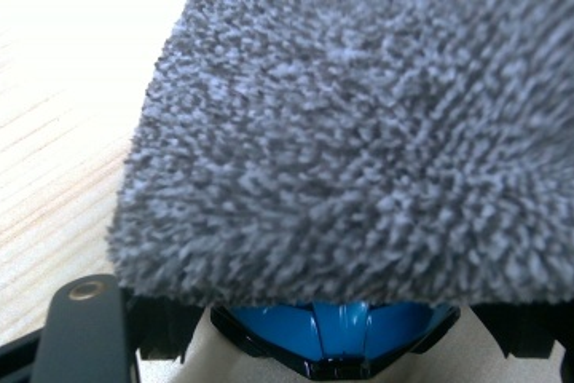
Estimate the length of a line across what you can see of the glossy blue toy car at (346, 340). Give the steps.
Physical size ~ 5.0 cm
Edge pixels: (231, 340), (437, 340)
Size in pixels = 437 - 231 = 206 px
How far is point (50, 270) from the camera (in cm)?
10.4
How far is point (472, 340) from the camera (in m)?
0.09
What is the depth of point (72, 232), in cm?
11.0
